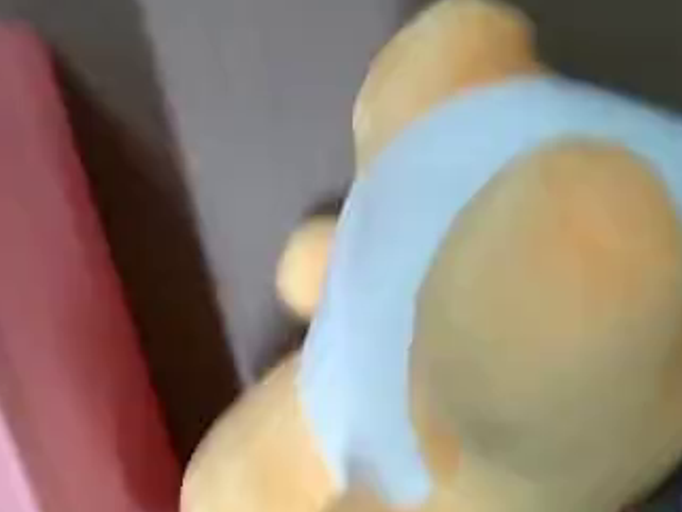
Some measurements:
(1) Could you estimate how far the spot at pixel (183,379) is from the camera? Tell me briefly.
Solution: The depth of the spot at pixel (183,379) is 13 inches.
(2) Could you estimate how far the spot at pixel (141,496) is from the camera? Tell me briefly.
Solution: The depth of the spot at pixel (141,496) is 12 inches.
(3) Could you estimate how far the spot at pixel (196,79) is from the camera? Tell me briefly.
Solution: The depth of the spot at pixel (196,79) is 12 inches.
